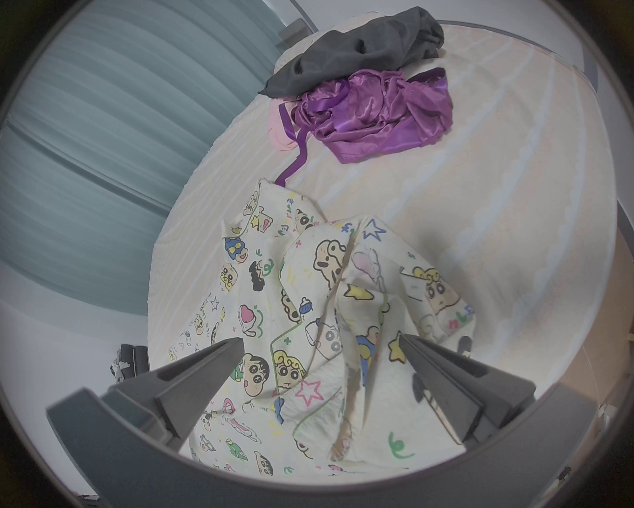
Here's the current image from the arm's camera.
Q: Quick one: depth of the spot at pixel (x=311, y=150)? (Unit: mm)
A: 267
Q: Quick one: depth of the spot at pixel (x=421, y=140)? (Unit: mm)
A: 159
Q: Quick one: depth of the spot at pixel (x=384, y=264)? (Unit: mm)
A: 129
